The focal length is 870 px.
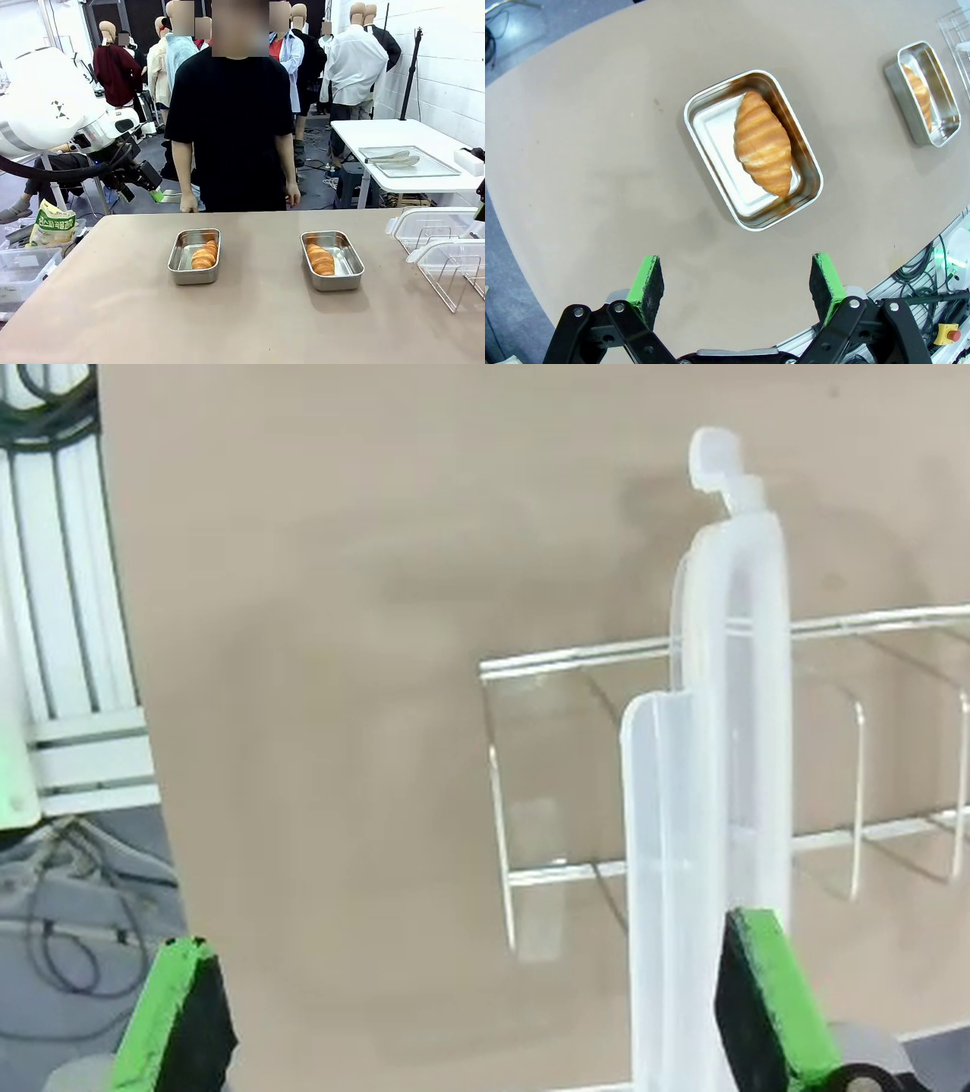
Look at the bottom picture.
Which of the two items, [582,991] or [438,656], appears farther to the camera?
[582,991]

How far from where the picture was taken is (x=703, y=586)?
0.620ft

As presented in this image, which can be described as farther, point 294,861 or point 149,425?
point 294,861

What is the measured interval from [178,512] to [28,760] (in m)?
0.254

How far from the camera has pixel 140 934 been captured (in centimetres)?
130.8

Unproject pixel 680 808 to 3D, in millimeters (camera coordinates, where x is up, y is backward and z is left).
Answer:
(-18, -190, -43)

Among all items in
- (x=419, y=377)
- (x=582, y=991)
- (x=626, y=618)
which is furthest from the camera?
(x=582, y=991)

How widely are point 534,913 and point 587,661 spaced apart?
10.9 cm

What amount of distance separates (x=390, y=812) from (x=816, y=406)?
24.1 centimetres

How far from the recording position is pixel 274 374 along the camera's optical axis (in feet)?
1.030

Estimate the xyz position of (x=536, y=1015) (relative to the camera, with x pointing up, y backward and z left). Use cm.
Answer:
(-12.9, -37.7, -2.4)

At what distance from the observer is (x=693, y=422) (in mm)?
321

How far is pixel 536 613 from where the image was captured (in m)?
0.337

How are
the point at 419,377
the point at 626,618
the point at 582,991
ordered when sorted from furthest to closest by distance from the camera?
the point at 582,991, the point at 626,618, the point at 419,377

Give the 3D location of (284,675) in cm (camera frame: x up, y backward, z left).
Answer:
(2.1, -34.1, 8.0)

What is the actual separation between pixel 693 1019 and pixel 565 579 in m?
0.184

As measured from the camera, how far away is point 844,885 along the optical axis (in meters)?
0.365

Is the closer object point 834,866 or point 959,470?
point 959,470

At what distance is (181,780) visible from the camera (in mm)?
351

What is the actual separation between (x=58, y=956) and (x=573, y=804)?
1283 mm

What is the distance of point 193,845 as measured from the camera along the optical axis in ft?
1.172

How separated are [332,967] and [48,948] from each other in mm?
1198

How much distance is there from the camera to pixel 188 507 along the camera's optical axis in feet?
1.069
